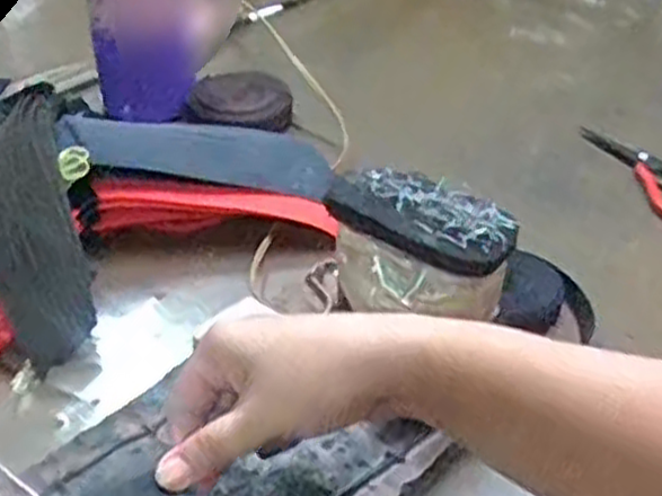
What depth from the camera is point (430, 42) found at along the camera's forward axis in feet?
4.410

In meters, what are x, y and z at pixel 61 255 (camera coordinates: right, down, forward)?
(-0.169, 0.005, 0.529)

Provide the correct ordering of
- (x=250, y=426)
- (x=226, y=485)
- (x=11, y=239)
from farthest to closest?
(x=11, y=239) → (x=226, y=485) → (x=250, y=426)

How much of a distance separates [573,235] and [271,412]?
0.434 m

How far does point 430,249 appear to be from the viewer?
0.418 meters

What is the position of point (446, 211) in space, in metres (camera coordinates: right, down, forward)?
(0.058, -0.018, 0.430)

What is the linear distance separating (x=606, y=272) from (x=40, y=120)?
0.465 meters

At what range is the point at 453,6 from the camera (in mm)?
1228

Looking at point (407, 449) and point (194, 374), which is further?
point (407, 449)

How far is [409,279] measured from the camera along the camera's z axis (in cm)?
44.1

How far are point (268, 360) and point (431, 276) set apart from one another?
4.68 inches

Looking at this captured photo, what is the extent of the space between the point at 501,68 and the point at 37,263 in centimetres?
92.5

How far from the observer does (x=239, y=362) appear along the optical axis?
35.8 cm

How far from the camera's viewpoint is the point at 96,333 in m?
0.545

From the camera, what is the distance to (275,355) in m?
0.355

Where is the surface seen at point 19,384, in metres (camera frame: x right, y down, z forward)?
(-0.185, 0.081, 0.499)

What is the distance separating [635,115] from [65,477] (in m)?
0.948

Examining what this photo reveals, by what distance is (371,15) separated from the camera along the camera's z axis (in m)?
1.388

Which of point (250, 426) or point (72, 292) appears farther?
point (72, 292)

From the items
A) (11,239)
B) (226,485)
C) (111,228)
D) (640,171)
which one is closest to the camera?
(226,485)

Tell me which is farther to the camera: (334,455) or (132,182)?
(132,182)

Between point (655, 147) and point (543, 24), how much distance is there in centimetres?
22.9

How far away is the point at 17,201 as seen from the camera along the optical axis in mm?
534
